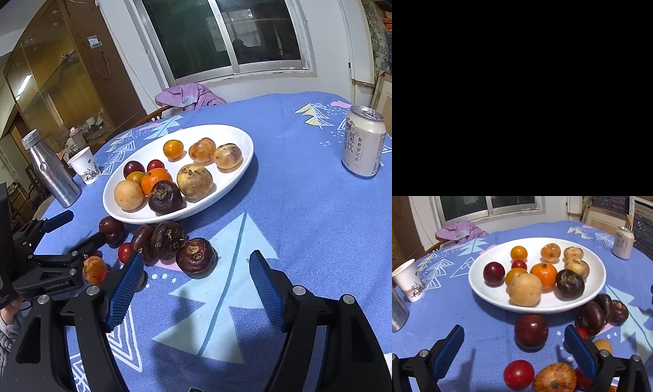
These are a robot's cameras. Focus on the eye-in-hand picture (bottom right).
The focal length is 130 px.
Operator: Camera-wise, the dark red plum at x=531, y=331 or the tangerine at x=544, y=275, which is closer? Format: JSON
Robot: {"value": "dark red plum"}
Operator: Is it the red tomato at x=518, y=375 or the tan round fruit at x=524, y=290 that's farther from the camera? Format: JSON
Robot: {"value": "tan round fruit"}
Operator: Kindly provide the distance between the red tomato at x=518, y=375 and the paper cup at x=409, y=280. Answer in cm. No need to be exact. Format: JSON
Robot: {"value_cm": 27}
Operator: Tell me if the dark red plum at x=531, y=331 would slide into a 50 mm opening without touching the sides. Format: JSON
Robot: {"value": true}
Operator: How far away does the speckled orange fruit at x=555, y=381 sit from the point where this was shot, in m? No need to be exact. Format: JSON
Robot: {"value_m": 0.09}
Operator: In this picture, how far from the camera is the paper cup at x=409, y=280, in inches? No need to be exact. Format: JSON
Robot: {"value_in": 8}
